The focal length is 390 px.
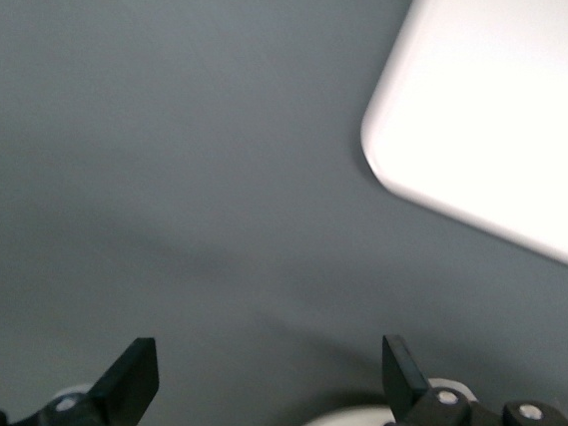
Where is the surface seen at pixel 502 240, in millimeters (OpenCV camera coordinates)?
(164, 21, 284)

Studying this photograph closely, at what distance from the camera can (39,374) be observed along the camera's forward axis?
34.0 centimetres

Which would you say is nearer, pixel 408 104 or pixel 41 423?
pixel 41 423

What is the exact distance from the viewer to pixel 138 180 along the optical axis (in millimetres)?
305

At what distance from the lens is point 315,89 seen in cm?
28.1

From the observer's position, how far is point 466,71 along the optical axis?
264 millimetres

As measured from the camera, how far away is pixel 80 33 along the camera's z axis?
0.956 feet

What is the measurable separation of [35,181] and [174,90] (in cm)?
13.6

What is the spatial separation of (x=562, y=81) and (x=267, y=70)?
0.676ft

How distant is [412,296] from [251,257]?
0.427 feet

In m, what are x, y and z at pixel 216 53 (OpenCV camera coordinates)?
(-0.049, -0.117, 0.284)

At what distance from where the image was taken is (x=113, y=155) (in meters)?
0.30

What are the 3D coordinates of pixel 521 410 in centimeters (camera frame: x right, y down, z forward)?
(6.0, 5.0, 9.5)

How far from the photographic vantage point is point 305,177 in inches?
11.49

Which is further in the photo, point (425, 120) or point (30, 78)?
point (30, 78)

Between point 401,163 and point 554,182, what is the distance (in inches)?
4.34

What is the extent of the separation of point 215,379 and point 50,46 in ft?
0.96

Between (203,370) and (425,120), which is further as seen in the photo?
(203,370)

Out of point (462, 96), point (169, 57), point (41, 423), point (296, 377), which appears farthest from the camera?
point (296, 377)

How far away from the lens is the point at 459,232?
0.29 m

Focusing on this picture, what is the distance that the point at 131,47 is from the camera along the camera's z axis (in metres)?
0.29

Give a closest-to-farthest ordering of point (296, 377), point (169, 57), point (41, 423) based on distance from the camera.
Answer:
point (41, 423), point (169, 57), point (296, 377)

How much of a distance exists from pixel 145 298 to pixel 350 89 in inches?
9.12
